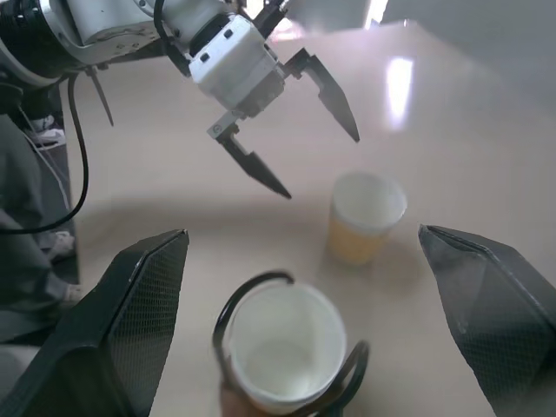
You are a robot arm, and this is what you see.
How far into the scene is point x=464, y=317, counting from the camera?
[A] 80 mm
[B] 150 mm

A

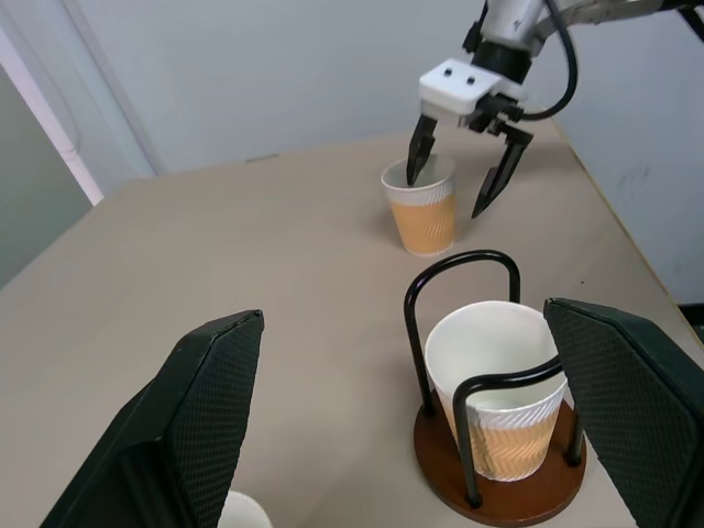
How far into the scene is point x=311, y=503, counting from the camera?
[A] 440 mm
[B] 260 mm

B

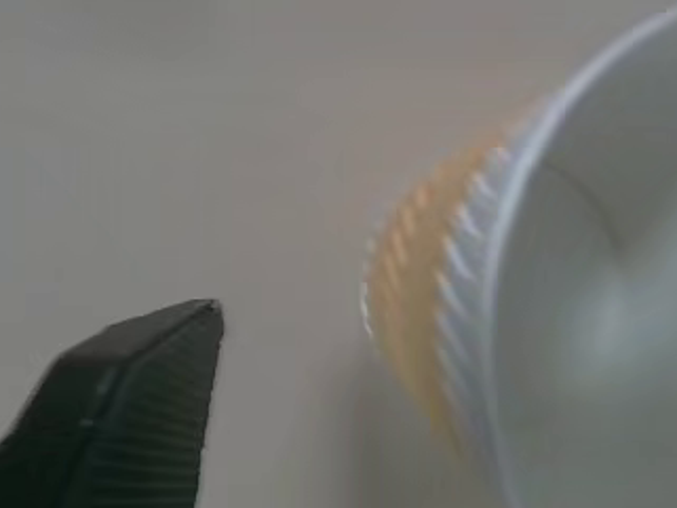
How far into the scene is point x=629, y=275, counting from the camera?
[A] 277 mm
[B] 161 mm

B

